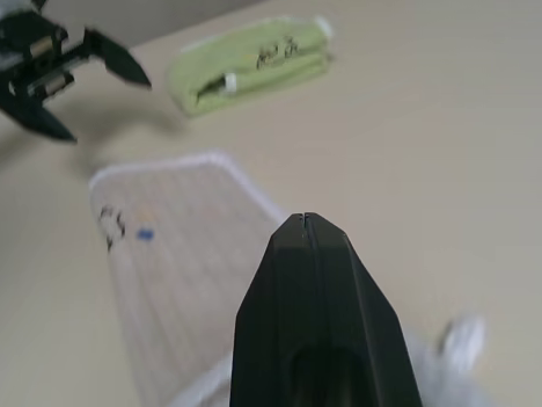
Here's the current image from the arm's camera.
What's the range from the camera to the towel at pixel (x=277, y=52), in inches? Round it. Roughly 17 in from the viewpoint.
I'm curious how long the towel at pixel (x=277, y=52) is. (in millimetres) Best guess, 165 mm.
